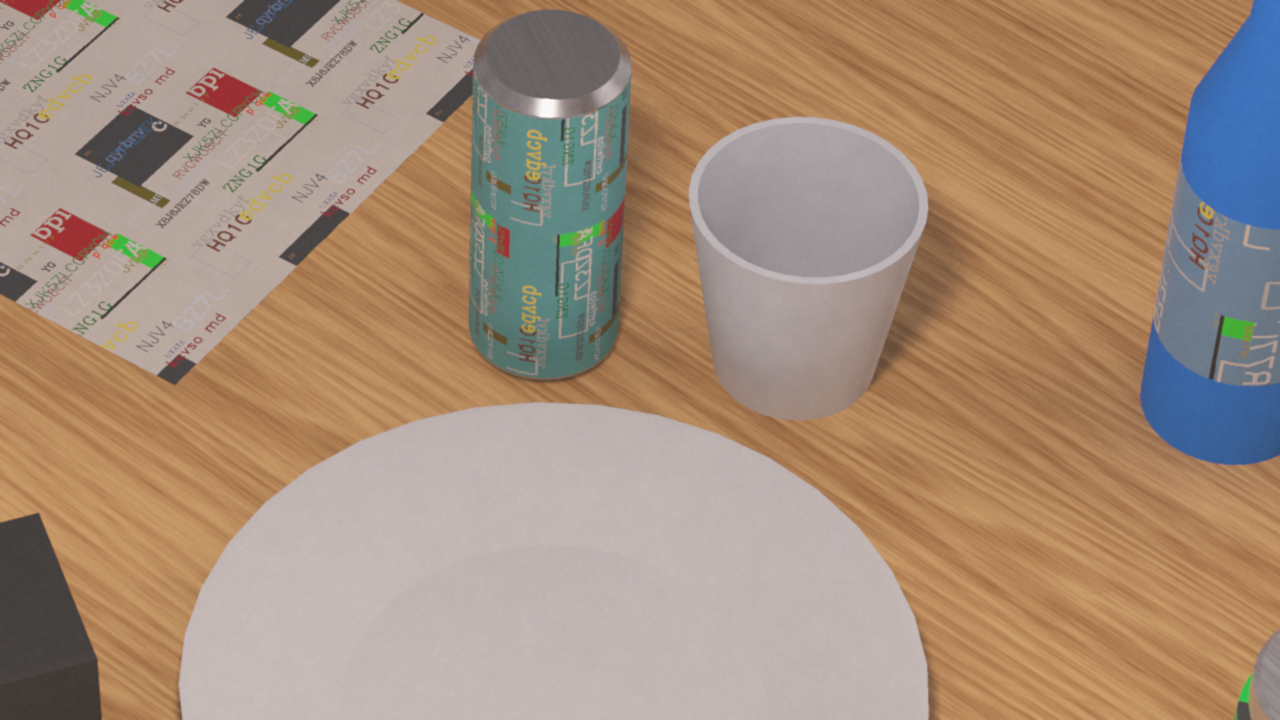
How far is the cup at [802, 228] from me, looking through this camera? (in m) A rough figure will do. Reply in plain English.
Measured from the camera, the cup at [802, 228] is 1.6 m away.
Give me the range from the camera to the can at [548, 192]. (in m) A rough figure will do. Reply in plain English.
The can at [548, 192] appears at a camera distance of 1.5 m.
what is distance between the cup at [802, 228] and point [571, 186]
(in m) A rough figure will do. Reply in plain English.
Between the cup at [802, 228] and point [571, 186], the distance is 0.1 m.
